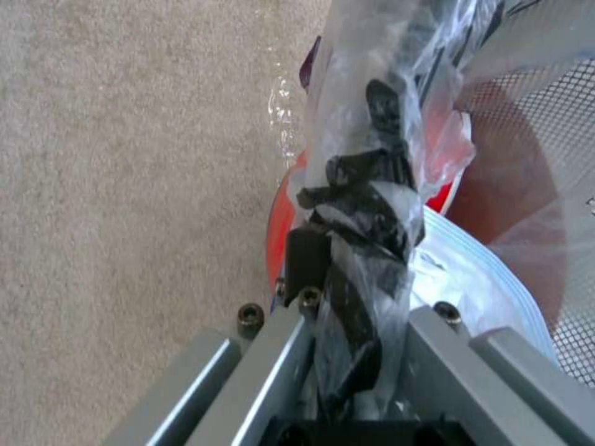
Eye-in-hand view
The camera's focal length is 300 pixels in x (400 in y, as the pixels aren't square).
Q: What's the camera's distance to the spot at (50,180)?
A: Roughly 0.326 meters.
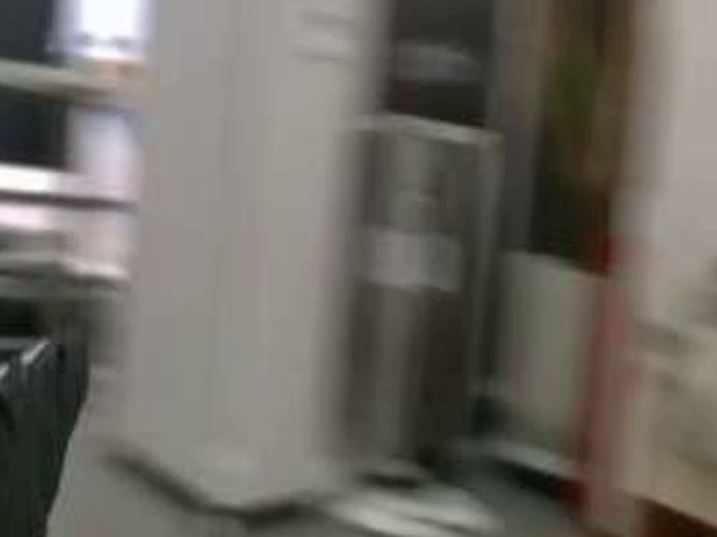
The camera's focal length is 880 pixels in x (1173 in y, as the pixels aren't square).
Q: What's the camera's distance to the spot at (356,431)?
A: Roughly 2.310 meters.
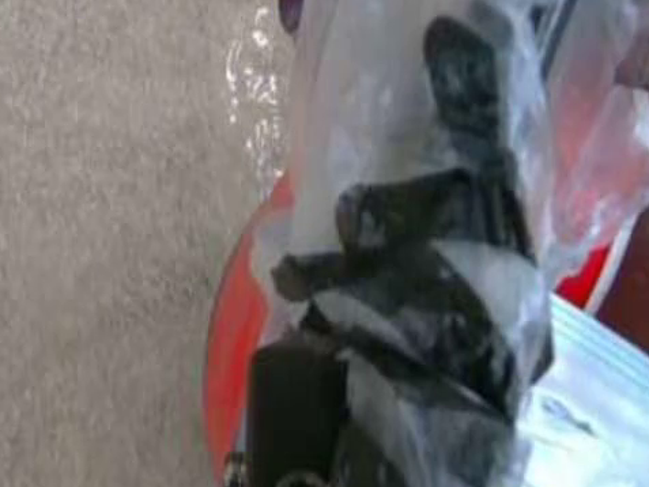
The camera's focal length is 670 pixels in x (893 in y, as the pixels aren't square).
Q: What's the camera's distance to the spot at (180,176)?
A: Roughly 0.392 meters.
